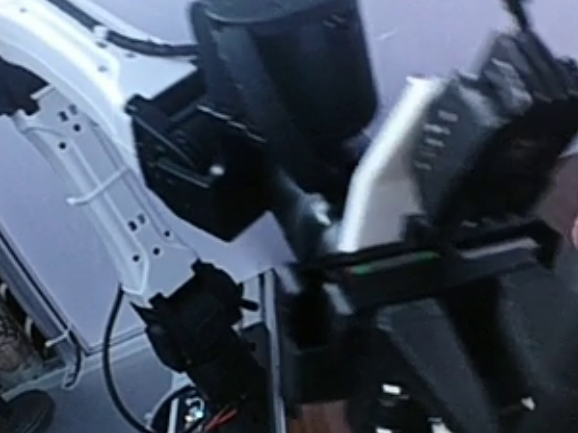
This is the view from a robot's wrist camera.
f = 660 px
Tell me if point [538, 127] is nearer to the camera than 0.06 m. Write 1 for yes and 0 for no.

0

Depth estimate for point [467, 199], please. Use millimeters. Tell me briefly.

Seen from the camera, point [467, 199] lies at a depth of 162 mm.

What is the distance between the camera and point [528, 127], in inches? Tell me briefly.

Point [528, 127] lies at roughly 5.5 in from the camera.

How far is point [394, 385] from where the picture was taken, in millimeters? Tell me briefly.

The z-distance from the camera to point [394, 385] is 187 mm.

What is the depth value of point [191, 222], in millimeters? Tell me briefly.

Point [191, 222] is at a depth of 322 mm.

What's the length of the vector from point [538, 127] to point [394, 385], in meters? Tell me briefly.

distance from point [538, 127] to point [394, 385] is roughly 0.088 m

